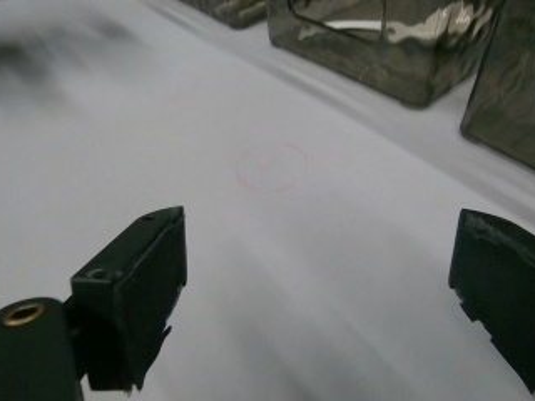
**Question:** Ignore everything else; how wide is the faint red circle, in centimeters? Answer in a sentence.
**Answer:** Measured across, the faint red circle comes to 3.7 cm.

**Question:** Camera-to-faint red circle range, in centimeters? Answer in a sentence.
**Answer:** The faint red circle has a depth from the camera of 19.8 cm.

